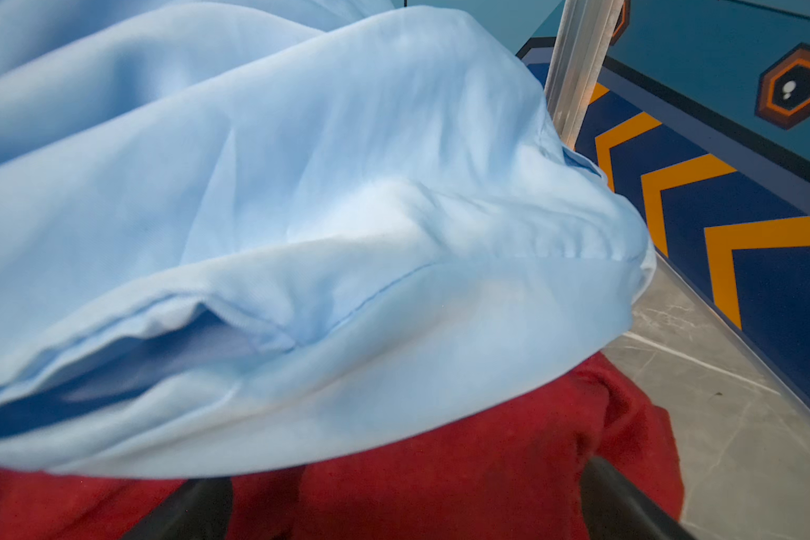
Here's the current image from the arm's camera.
### Teleop question: on the wrist feed, do I drive up or down to aim at the cloth at 264,236?
up

### How far away along the pointing direction is the cloth at 264,236 from the gripper fingertips, in cm? Just the number.
3.8

### Checking: how far is the matte dark red garment at 442,514 from my camera right now, in cm? Just the number.
10.1

### Could you work out how far sideways the hand needs to shift to line up with the matte dark red garment at 442,514, in cm? Just the number. Positive means left.
-1.2

### Give me the side offset to the cloth at 264,236, measured from the fingertips. I need it in cm. Just the number. Use signs: + is left.
+4.0

